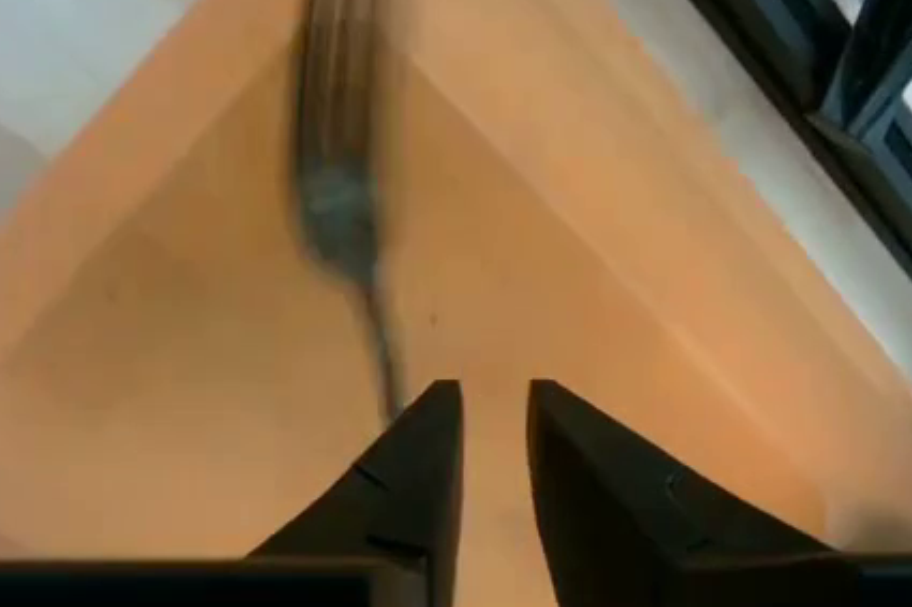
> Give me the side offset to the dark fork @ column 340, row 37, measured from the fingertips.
It comes to 35 mm left.
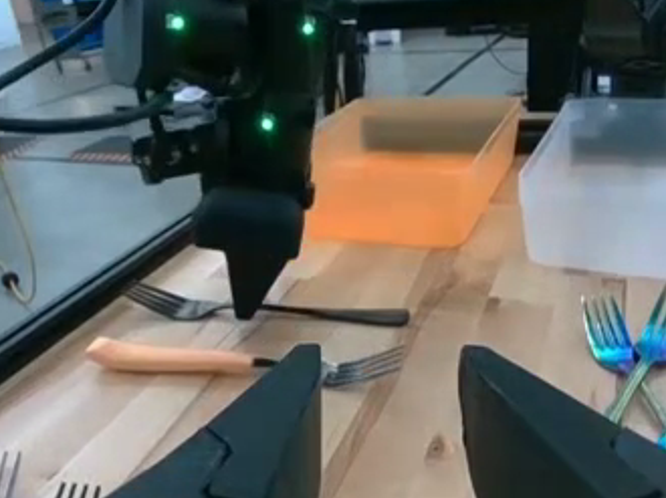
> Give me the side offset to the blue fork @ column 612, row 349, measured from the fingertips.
It comes to 150 mm right.
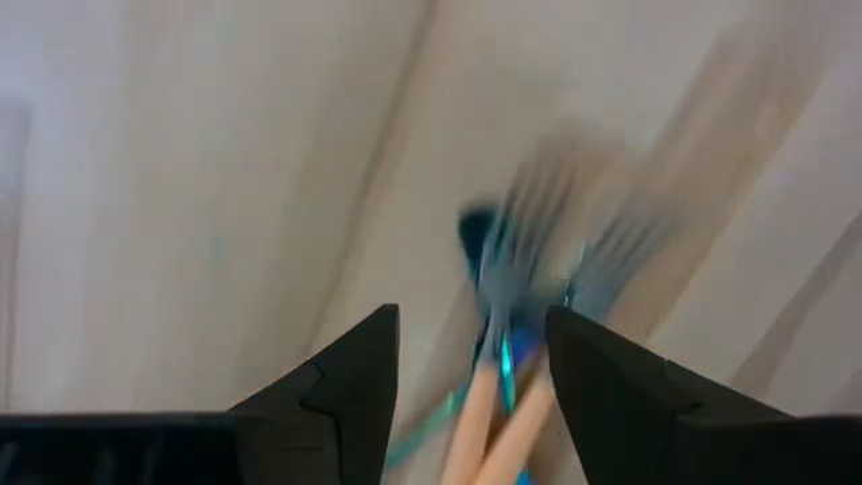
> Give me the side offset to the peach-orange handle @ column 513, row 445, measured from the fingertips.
It comes to 29 mm right.
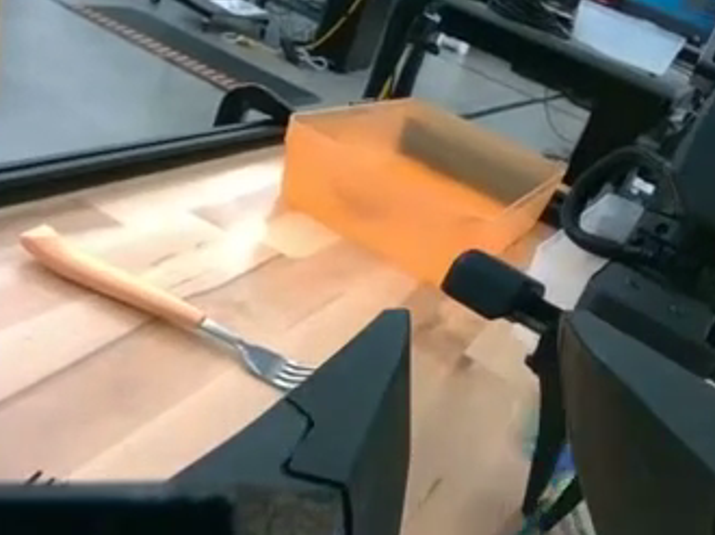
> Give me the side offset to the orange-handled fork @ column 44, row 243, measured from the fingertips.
It comes to 218 mm left.
